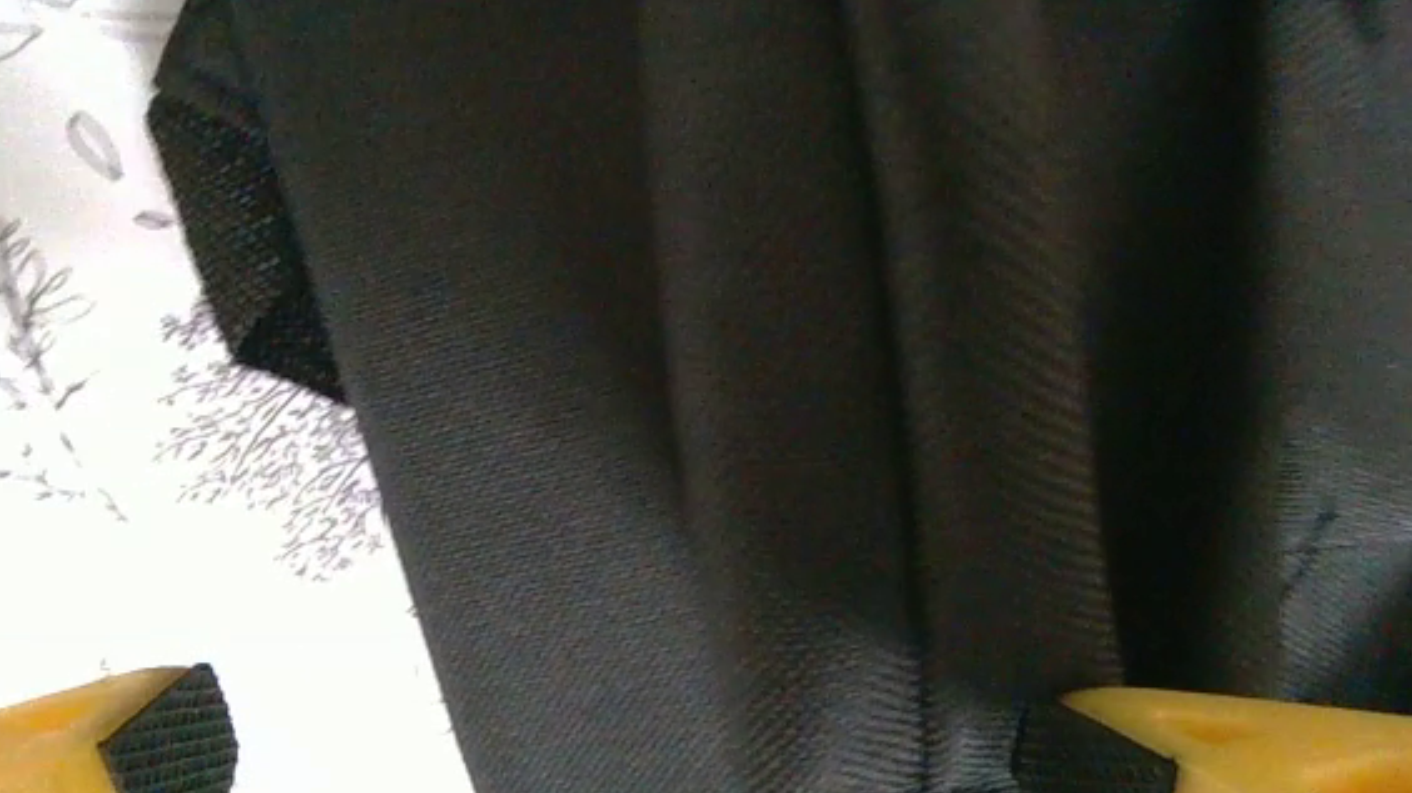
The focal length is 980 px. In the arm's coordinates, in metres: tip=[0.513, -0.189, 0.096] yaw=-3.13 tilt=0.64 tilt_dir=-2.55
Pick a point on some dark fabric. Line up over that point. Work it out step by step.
Dark fabric: at (862, 198)
Going straight down, the gripper lands at: (617, 646)
Gap right in the image ≈ 0.017 m
Gap up in the image ≈ 0.049 m
Image right, in the arm's axes = (cos(yaw), sin(yaw)) = (cos(-3.13), sin(-3.13)) = (-1.000, -0.012)
Image up, in the arm's axes = (-sin(yaw), cos(yaw)) = (0.012, -1.000)
Move = gap right · image right + gap up · image up = 0.017 · (-1.000, -0.012) + 0.049 · (0.012, -1.000) = (-0.016, -0.049) m
Target = tip + move = (0.513, -0.189) + (-0.016, -0.049) = (0.497, -0.238) m
Length of the move = √((-0.016)² + (-0.049)²) = 0.052 m
Lined up to begin with (within 0.02 m)? 0.052 ≥ 0.02, so no
